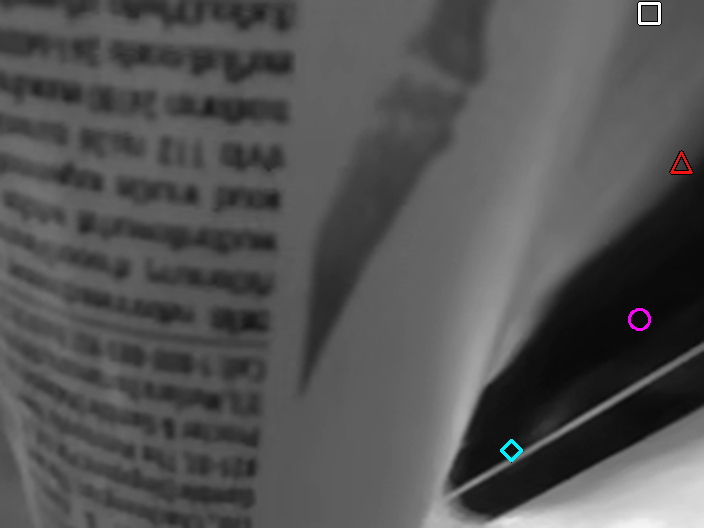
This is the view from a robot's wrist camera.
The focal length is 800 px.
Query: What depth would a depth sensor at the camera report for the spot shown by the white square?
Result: 5.3 in.
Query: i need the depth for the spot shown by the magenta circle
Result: 6.2 in.
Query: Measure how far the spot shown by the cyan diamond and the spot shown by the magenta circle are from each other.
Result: 1.3 in.
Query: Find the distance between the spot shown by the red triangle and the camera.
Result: 5.7 in.
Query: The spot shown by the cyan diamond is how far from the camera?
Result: 6.2 in.
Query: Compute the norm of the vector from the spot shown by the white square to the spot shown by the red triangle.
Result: 1.0 in.
